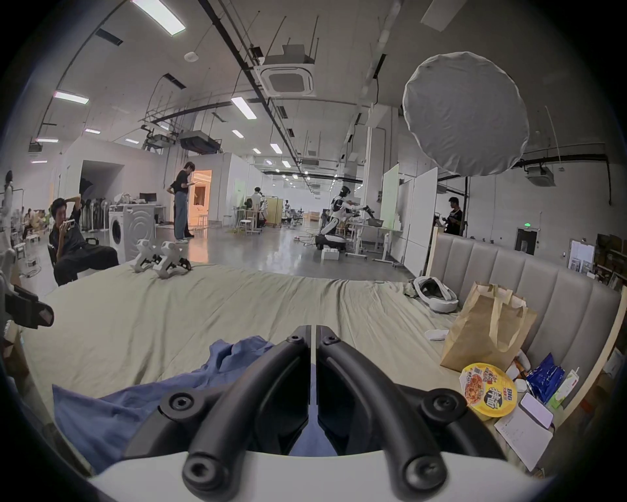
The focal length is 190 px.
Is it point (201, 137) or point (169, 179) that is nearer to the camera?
point (201, 137)

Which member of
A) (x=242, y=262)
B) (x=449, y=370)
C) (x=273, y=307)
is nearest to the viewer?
(x=449, y=370)

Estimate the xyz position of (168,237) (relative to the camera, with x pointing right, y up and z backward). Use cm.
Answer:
(-380.4, 36.8, -389.2)

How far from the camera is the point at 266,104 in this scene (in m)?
3.721

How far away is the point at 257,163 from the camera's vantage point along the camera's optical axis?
719.7cm

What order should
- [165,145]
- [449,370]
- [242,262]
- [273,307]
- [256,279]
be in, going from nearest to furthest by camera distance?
[449,370], [273,307], [256,279], [242,262], [165,145]

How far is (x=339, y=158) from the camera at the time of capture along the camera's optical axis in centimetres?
709.5

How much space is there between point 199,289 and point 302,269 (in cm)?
222.0

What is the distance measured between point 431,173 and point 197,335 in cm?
320.7

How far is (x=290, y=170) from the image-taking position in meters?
7.148

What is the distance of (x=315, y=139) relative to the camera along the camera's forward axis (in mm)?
6744

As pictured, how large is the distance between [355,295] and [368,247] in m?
4.402

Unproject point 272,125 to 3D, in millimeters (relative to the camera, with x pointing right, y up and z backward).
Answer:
(-1559, 4785, -5914)

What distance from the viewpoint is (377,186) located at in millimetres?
5616

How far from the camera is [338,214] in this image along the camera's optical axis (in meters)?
4.218

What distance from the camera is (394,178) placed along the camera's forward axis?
367.0cm

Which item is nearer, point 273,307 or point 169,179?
point 273,307

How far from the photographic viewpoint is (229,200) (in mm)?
6566

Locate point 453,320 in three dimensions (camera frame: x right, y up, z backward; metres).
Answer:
(0.603, -0.298, -0.619)

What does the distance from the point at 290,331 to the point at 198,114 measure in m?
8.018

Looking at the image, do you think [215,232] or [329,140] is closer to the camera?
[215,232]

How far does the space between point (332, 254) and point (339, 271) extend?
2.081 feet

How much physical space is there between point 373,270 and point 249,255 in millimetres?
2278
